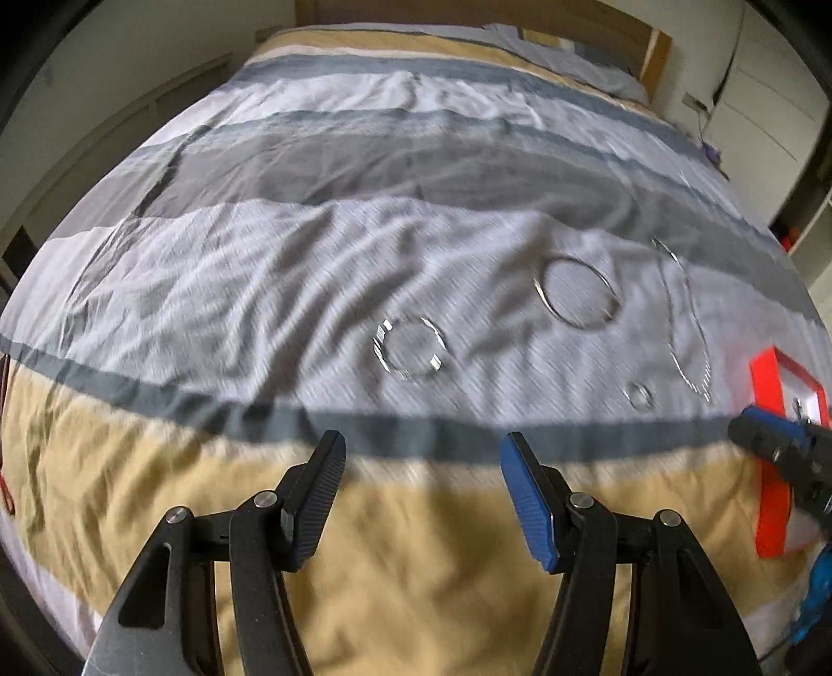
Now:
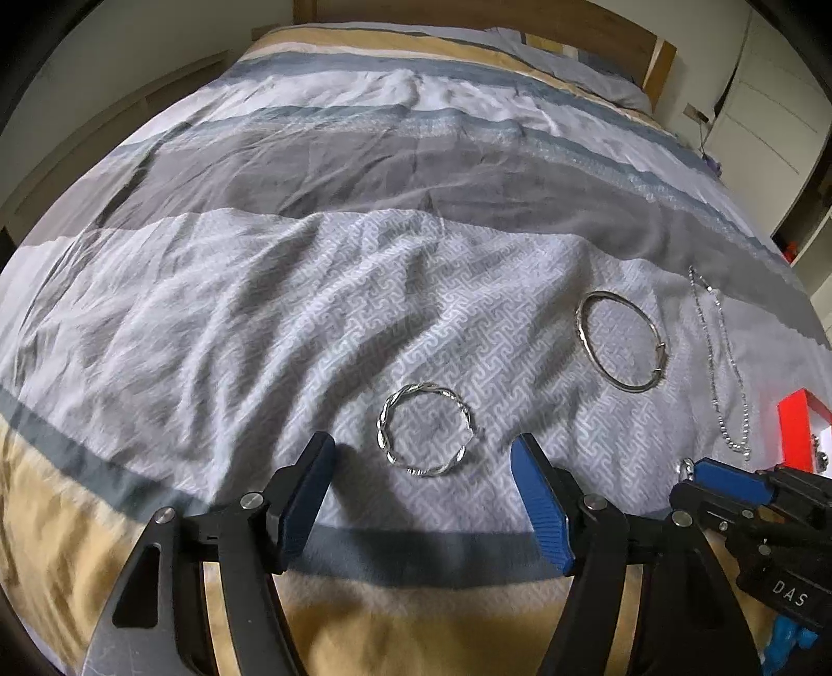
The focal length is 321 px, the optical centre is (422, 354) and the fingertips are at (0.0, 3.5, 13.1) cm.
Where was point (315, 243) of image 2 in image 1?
[330, 223]
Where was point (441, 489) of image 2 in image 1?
[421, 387]
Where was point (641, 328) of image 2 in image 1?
[595, 283]
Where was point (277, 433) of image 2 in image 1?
[303, 351]
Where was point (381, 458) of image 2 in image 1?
[378, 365]
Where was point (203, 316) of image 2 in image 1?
[246, 276]
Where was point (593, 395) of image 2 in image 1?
[543, 328]
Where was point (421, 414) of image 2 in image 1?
[408, 337]
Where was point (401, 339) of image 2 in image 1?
[394, 286]
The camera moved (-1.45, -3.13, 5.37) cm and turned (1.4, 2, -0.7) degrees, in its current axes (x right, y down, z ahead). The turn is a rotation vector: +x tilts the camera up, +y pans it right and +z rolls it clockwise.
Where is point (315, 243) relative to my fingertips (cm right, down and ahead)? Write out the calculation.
Match in image 1: (330, 223)
Lens distortion: too large to triangulate
Estimated depth ≈ 17.5 cm
Right of the camera ≈ -6.4 cm
Down from the camera ≈ -6.6 cm
Offset = (right, down, depth) - fingertips = (-6.4, -6.6, 17.5) - (0.0, 3.5, 13.1) = (-6.4, -10.1, 4.4) cm
Would closing now pinch that exact spot? no
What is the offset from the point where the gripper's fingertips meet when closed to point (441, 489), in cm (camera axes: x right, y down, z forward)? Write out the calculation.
Match in image 1: (421, 387)
Lens distortion: too large to triangulate
Estimated depth ≈ 11.8 cm
Right of the camera ≈ 0.7 cm
Down from the camera ≈ 5.3 cm
Offset = (right, down, depth) - fingertips = (0.7, 5.3, 11.8) - (0.0, 3.5, 13.1) = (0.7, 1.8, -1.3) cm
Would closing now pinch that exact spot? maybe
